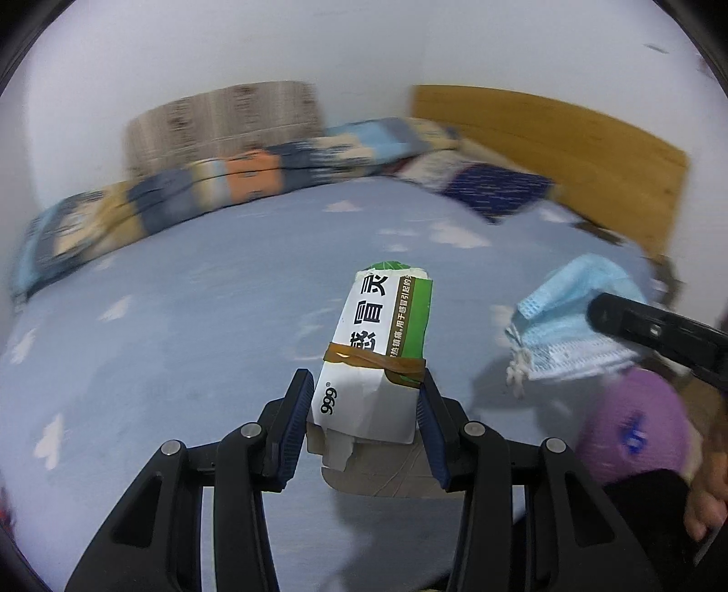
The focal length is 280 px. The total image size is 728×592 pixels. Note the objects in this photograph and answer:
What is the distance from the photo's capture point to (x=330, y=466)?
0.319 feet

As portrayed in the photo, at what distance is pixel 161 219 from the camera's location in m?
0.644

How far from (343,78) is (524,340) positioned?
1372 mm

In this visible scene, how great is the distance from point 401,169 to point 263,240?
61.7 centimetres

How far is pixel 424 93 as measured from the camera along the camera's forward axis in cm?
110.7

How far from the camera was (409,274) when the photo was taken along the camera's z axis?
11.2 centimetres

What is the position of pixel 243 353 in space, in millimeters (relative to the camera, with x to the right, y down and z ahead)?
(-148, 62, 322)

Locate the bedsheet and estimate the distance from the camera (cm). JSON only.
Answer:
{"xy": [182, 328], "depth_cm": 35.3}

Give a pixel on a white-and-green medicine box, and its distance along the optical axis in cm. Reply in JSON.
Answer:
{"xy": [380, 350], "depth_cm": 10.2}

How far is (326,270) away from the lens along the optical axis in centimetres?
46.4

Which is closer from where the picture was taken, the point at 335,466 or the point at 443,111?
the point at 335,466

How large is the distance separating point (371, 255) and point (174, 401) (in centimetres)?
39.6

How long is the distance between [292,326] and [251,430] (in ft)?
0.953

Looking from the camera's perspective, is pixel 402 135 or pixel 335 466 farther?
pixel 402 135

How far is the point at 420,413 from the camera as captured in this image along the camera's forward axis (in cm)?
9.7

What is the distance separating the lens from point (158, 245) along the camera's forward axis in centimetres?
58.7

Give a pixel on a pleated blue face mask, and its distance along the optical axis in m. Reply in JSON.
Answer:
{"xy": [573, 328], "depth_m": 0.099}

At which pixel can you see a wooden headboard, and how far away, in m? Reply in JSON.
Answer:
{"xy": [569, 150], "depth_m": 0.655}

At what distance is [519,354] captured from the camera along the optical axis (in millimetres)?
111

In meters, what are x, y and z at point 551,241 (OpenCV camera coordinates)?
(0.466, -0.152, 0.567)

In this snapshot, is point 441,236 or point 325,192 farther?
point 325,192
